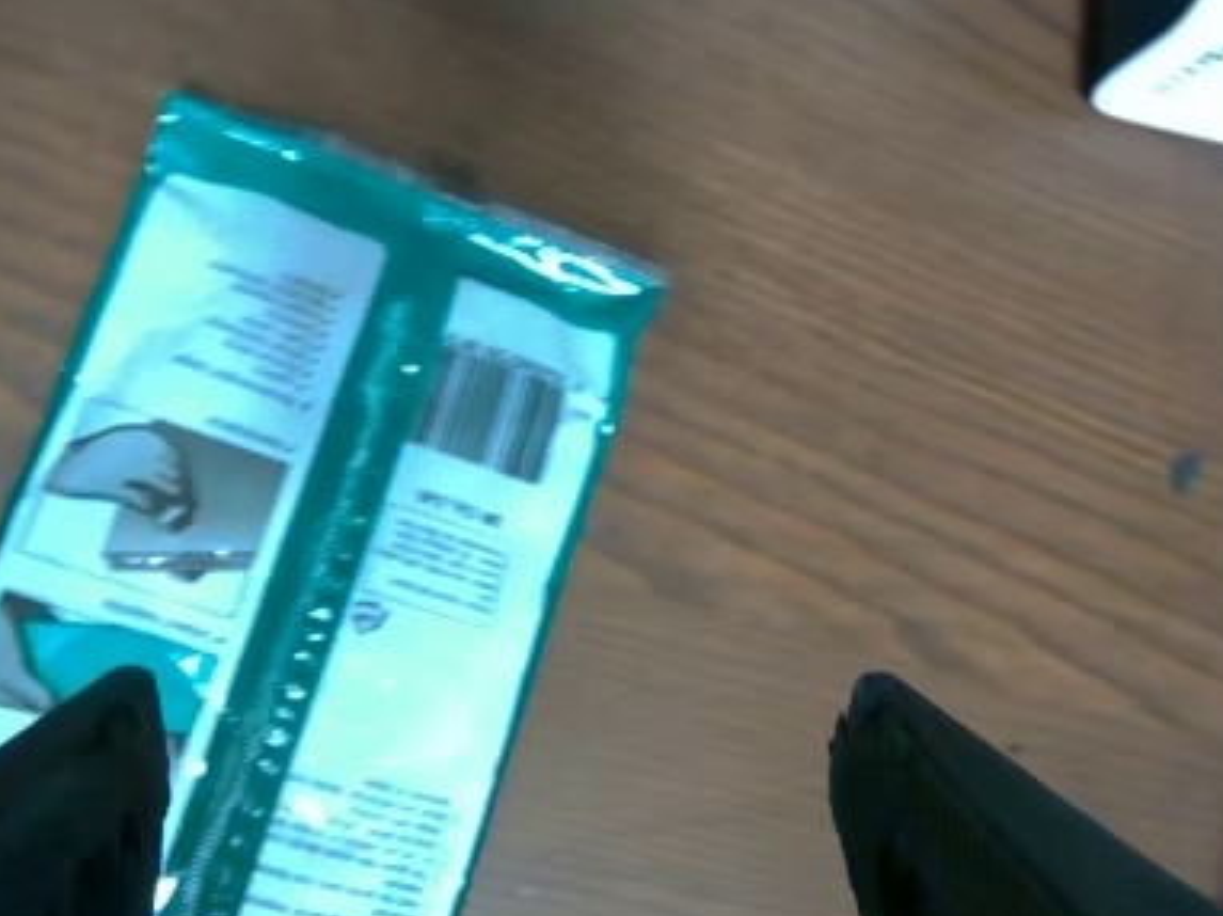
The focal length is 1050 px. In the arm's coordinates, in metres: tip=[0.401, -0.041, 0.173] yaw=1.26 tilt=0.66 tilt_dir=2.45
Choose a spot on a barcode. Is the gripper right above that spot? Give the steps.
Barcode: at (494, 401)
Spot straight below the gripper: (312, 598)
Offset right in the image: about 0.044 m
Offset up in the image: about 0.049 m
Image right, in the arm's axes = (cos(yaw), sin(yaw)) = (cos(1.26), sin(1.26)) = (0.306, 0.952)
Image up, in the arm's axes = (-sin(yaw), cos(yaw)) = (-0.952, 0.306)
Move = offset right * image right + offset up * image up = 0.044 * (0.306, 0.952) + 0.049 * (-0.952, 0.306) = (-0.033, 0.057) m
Goal = tip + move = (0.401, -0.041) + (-0.033, 0.057) = (0.368, 0.016) m
Length of the move = sqrt((-0.033)^2 + 0.057^2) = 0.066 m
Lined up (within 0.02 m)? 0.066 >= 0.02, so no
